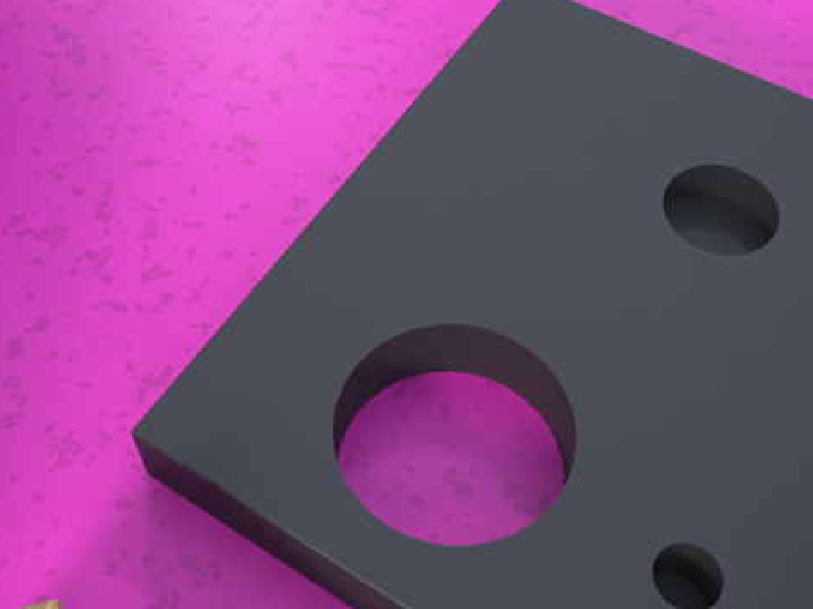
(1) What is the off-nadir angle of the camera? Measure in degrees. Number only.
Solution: 33
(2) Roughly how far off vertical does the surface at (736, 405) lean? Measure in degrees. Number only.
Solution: 90
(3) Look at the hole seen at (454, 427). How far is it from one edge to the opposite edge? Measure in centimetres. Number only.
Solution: 5.2
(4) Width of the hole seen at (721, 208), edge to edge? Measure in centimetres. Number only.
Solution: 2.8
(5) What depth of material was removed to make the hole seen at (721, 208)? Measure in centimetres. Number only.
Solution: 1.2
